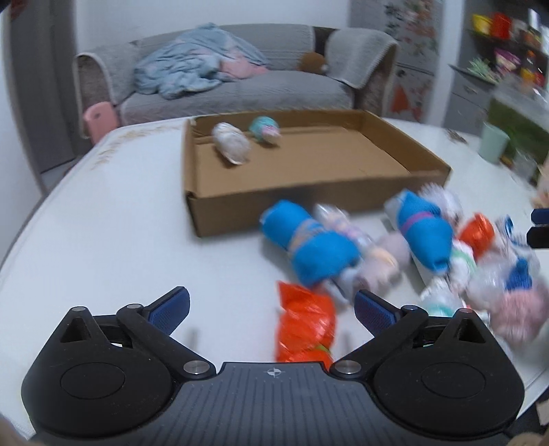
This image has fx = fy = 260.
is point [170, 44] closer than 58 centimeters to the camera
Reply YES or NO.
NO
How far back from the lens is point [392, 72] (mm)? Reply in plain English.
Looking through the camera, point [392, 72] is about 1063 millimeters away.
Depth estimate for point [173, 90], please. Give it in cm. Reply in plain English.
In this image, the depth of point [173, 90] is roughly 101.2 centimeters.
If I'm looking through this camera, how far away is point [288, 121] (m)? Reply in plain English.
From the viewpoint of this photo, point [288, 121] is 0.418 meters away.
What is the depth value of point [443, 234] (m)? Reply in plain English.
In camera coordinates, point [443, 234] has a depth of 0.195 meters.
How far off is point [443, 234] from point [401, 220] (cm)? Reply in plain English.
In the real scene, point [401, 220] and point [443, 234] are separated by 4.6 centimeters, point to point.
